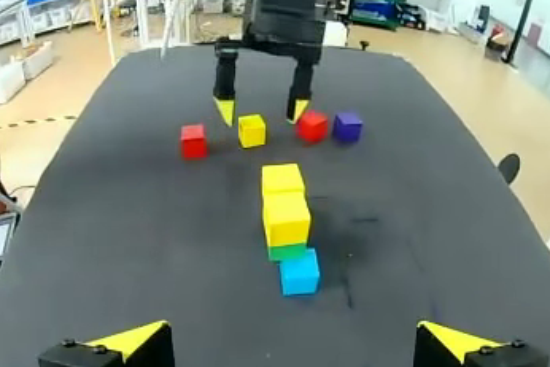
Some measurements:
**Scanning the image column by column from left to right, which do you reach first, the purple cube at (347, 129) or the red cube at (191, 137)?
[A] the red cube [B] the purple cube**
A

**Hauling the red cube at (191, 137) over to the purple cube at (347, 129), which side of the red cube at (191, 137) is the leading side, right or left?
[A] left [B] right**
B

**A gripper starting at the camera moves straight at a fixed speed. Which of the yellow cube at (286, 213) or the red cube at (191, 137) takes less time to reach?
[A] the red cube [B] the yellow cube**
B

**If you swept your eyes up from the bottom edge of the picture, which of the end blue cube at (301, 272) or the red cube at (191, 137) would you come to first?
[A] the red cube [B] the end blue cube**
B

